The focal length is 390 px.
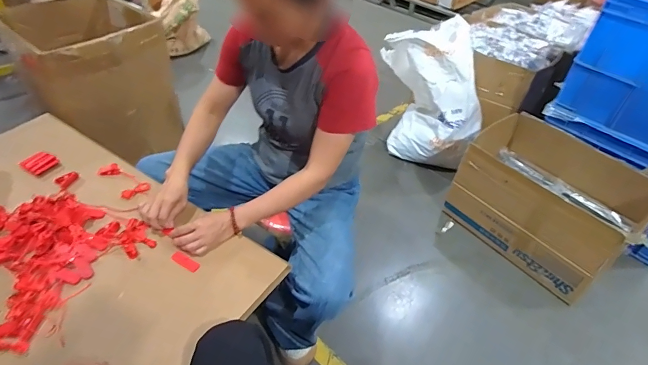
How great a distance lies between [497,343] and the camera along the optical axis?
113.3 cm

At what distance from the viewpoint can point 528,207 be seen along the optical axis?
122.3 centimetres

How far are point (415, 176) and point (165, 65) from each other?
3.401ft

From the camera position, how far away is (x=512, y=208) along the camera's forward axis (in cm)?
126.7

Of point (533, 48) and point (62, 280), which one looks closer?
point (62, 280)

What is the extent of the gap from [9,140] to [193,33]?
1566 mm

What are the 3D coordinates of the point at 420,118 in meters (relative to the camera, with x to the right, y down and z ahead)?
(0.408, -0.270, 1.649)

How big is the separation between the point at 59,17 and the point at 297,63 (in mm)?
1008

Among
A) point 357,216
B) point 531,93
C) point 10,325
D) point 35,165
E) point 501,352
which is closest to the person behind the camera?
point 10,325

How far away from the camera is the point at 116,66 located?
112.8 centimetres

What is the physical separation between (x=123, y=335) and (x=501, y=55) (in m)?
1.657

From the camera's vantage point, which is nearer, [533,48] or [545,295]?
[545,295]

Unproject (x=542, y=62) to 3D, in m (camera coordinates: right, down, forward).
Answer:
(0.902, -0.494, 1.590)

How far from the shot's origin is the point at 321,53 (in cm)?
75.8

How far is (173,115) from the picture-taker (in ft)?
4.356

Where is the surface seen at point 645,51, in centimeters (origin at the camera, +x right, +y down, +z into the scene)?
(97.2, -39.5, 115.8)

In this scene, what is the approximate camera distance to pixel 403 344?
3.837 ft

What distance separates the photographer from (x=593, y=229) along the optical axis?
1.099m

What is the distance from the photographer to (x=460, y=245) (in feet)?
4.829

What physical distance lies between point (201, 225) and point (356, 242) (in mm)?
772

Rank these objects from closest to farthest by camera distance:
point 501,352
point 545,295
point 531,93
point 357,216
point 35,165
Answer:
point 35,165
point 501,352
point 545,295
point 357,216
point 531,93

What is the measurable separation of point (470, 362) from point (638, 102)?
3.193 feet

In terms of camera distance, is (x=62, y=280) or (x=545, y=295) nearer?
(x=62, y=280)
